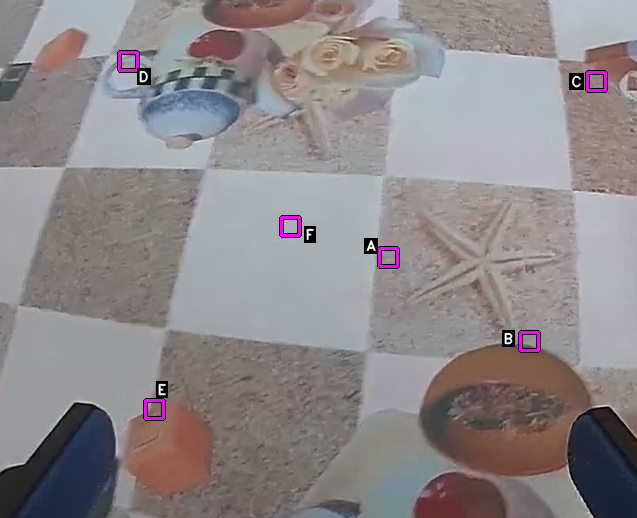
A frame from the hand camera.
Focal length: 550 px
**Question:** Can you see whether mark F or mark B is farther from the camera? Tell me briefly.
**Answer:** Looks like mark F.

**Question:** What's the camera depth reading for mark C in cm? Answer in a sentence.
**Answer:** Mark C sits about 19.0 centimeters away.

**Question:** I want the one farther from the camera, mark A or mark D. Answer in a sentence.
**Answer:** My answer is mark D.

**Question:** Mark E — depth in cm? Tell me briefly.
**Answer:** Roughly 16.7 centimeters from the viewpoint.

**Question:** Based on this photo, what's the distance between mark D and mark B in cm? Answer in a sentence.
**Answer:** That's roughly 20.3 centimeters.

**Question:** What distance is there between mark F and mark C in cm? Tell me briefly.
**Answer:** Looks like 13.3 centimeters.

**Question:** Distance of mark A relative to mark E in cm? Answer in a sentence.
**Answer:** I get 9.0 centimeters.

